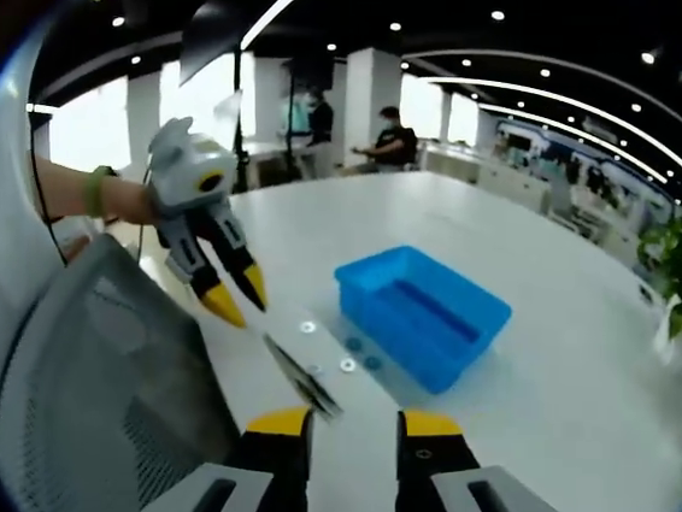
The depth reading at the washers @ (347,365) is 0.229m.
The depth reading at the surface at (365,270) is 0.307m.
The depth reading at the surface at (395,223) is 0.553m.
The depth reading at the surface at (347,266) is 0.288m.
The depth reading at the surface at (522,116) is 4.252m.
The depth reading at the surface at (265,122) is 3.768m.
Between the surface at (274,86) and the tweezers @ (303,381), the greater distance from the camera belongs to the surface at (274,86).
